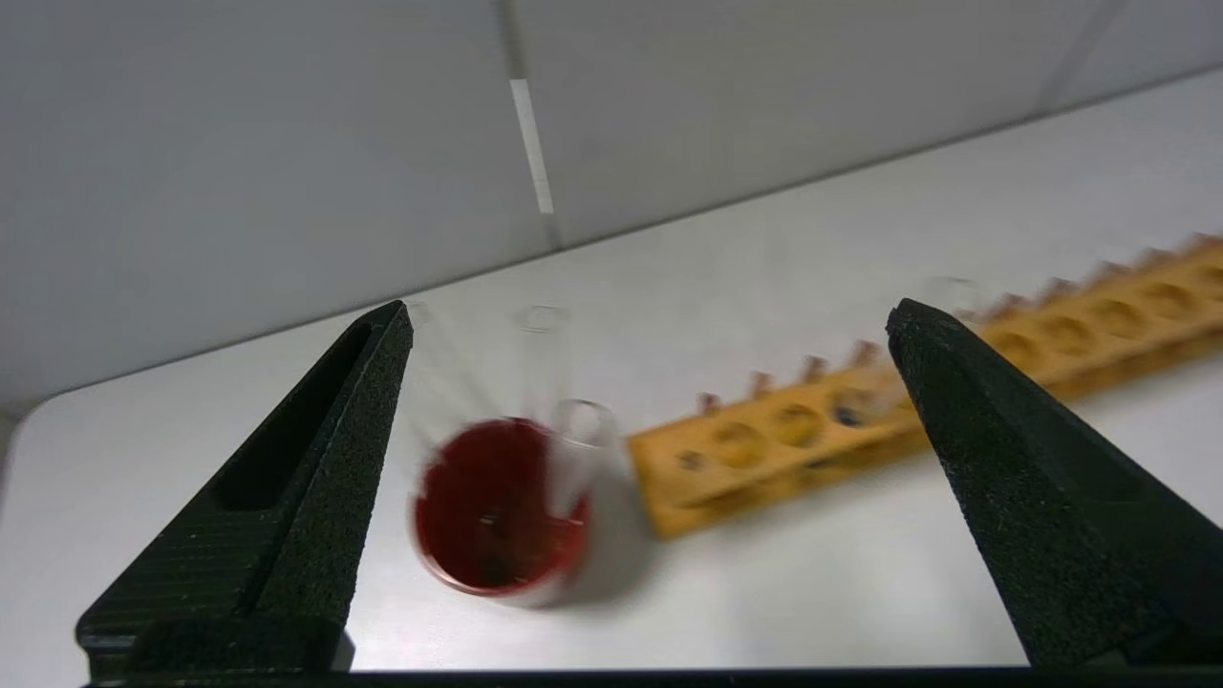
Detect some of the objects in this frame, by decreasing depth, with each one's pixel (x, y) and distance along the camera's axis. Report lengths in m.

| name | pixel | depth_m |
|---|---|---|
| clear glass test tube | [544, 328] | 0.429 |
| red cup | [482, 526] | 0.341 |
| wooden test tube rack | [717, 464] | 0.285 |

